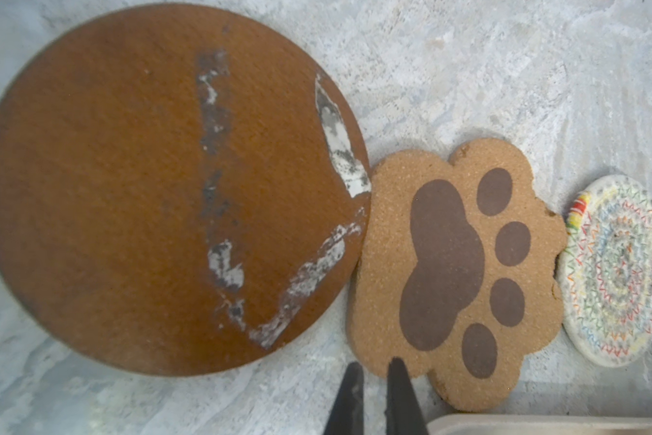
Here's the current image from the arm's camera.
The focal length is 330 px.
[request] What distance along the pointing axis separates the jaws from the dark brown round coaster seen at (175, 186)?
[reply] About 2.9 centimeters.
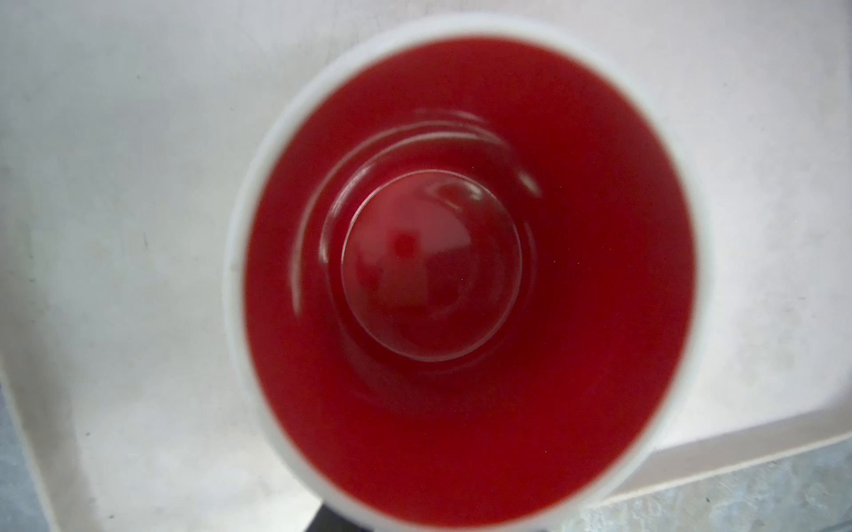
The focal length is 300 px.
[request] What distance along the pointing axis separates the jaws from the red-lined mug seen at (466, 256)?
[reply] About 5.4 centimeters.
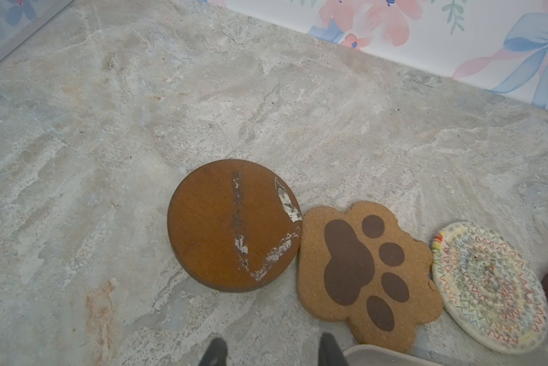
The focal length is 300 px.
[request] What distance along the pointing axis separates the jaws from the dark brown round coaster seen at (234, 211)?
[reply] About 14.6 centimeters.
